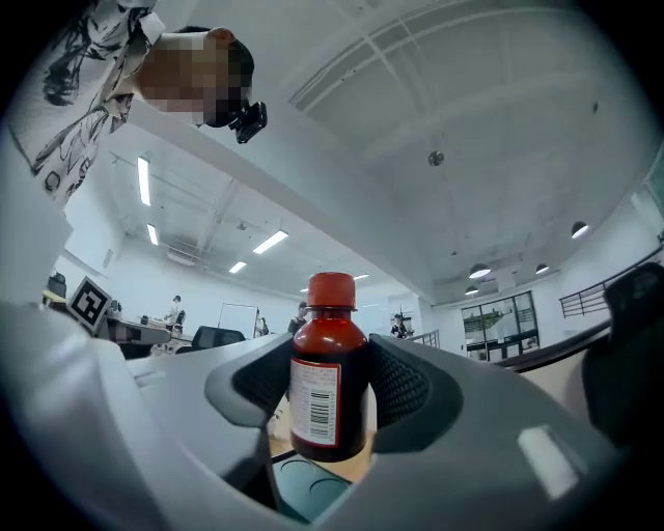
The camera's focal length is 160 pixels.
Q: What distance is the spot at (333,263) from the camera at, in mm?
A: 5757 mm, roughly.
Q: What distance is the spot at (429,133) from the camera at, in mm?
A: 1715 mm, roughly.
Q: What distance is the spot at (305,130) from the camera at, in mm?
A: 1541 mm, roughly.
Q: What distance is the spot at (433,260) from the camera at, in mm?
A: 5017 mm, roughly.
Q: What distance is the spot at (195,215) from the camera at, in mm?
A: 3104 mm, roughly.
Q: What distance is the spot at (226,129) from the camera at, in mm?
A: 773 mm, roughly.
